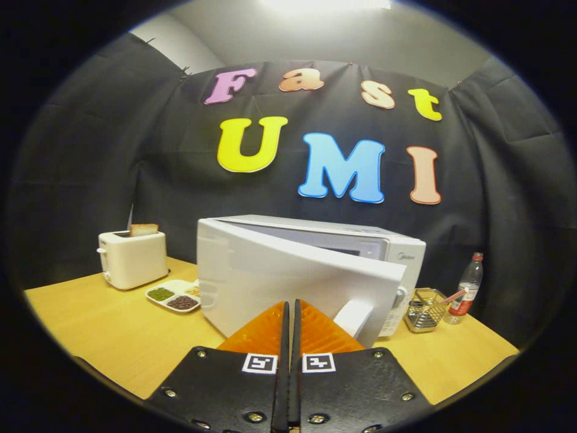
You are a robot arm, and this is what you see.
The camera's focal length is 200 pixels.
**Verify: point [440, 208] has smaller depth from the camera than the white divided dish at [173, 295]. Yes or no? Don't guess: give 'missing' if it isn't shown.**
no

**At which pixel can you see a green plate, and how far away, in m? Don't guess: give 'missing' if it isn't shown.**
missing

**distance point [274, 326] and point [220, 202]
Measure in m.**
0.728 m

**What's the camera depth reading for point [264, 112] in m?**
0.780 m

